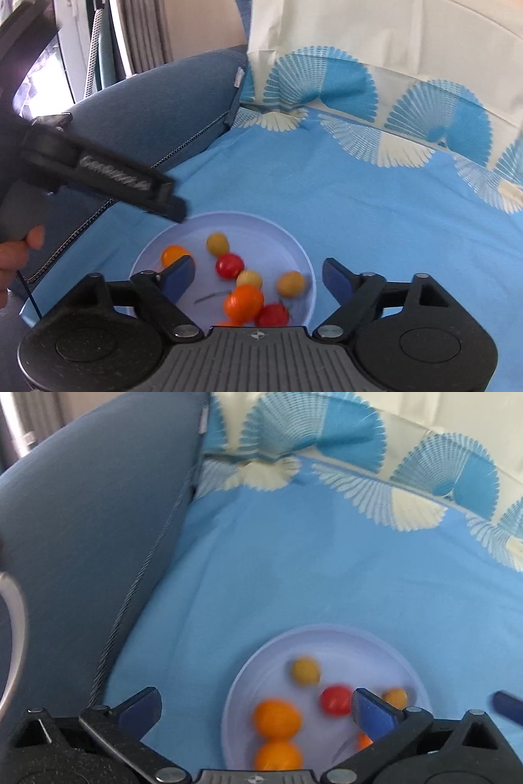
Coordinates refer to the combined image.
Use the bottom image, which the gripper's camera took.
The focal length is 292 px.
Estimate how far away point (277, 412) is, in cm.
37.7
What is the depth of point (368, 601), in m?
0.324
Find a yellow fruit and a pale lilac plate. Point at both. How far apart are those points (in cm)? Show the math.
Yellow fruit: pixel (305, 670), depth ≈ 25.6 cm
Pale lilac plate: pixel (361, 661), depth ≈ 26.9 cm
Gap in the image plane ≈ 5.7 cm
Depth gap = 26.9 - 25.6 = 1.3 cm
Distance = √(gap in the image plane² + depth gap²) = √(5.7² + 1.3²) = 5.8 cm
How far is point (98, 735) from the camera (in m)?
0.074
